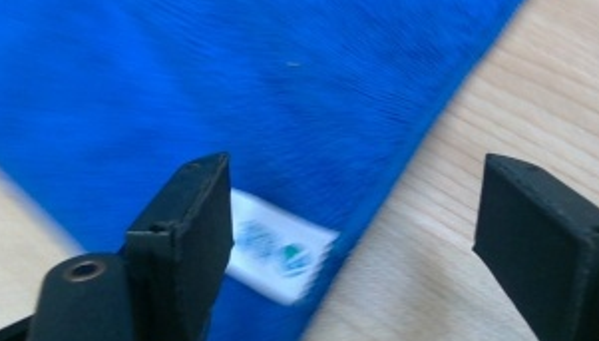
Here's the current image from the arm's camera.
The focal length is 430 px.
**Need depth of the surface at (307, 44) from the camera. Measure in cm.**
15.9 cm

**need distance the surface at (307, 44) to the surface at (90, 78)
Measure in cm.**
7.8 cm

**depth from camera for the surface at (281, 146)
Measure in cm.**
14.4 cm

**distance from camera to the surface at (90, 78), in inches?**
6.1 in

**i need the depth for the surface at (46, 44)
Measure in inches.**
6.5 in

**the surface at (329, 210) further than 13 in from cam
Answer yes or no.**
no

